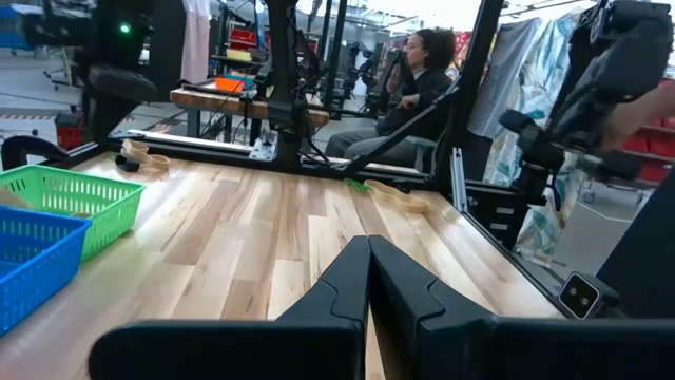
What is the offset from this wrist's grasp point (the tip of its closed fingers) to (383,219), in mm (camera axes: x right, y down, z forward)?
(68, 28, 499)

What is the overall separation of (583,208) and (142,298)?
3075mm

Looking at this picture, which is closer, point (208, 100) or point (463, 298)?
point (463, 298)

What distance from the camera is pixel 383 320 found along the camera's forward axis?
0.276ft

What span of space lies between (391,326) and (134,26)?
1.432ft

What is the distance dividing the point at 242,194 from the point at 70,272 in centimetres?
30.4

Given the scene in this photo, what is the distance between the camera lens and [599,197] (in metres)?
2.708

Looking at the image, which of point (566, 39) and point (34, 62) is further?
point (34, 62)

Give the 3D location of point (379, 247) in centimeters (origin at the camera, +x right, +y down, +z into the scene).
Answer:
(1.1, 1.5, 9.5)

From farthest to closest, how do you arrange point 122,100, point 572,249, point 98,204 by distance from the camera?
point 572,249, point 98,204, point 122,100

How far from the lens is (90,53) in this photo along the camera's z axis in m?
0.358

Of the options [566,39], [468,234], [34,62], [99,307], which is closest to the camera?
[99,307]

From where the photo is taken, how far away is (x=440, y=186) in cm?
80.1

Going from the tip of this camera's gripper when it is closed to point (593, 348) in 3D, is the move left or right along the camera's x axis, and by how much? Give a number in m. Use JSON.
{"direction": "right", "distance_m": 0.017}

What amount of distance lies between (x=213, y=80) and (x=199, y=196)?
1.880m

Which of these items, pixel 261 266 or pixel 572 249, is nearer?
pixel 261 266

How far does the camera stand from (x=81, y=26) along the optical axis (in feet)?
1.135

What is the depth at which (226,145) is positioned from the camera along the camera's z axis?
0.802 meters

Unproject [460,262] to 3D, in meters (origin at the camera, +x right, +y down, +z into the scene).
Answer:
(0.180, 0.104, 0.509)

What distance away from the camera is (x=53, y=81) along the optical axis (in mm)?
4935

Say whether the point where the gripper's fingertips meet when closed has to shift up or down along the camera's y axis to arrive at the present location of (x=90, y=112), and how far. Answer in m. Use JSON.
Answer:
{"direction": "up", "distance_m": 0.110}

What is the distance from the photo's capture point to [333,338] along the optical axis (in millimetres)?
35

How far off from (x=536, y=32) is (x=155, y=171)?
3331 mm

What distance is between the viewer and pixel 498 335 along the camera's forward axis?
3.6 centimetres

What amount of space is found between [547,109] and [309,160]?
260.4 cm

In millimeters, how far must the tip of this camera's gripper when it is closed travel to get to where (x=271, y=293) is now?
287

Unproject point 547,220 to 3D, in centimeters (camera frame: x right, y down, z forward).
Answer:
(139.6, 18.3, 227.0)
